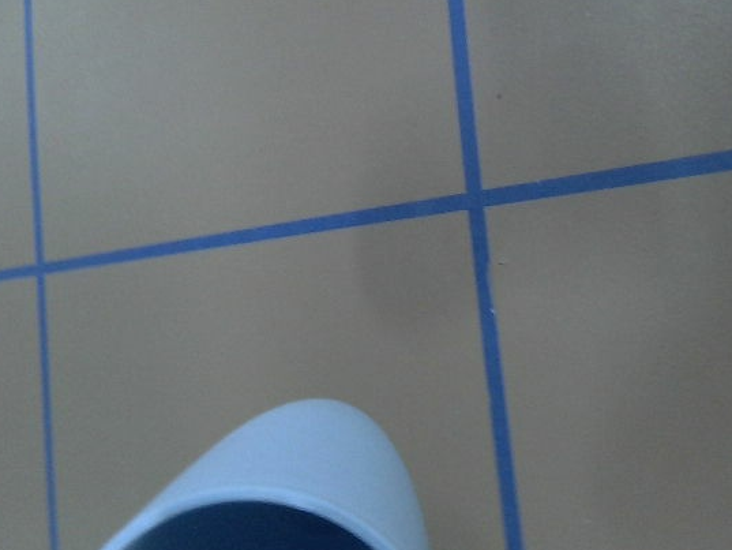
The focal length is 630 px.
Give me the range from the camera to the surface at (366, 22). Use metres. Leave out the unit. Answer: 0.391
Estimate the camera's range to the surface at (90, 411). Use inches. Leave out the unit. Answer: 19.2
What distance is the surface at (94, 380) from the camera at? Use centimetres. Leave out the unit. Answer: 48.6
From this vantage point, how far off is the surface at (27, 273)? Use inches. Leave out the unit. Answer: 20.4
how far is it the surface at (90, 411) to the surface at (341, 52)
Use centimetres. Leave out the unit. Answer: 32.6
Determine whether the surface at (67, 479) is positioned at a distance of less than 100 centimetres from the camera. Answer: Yes.
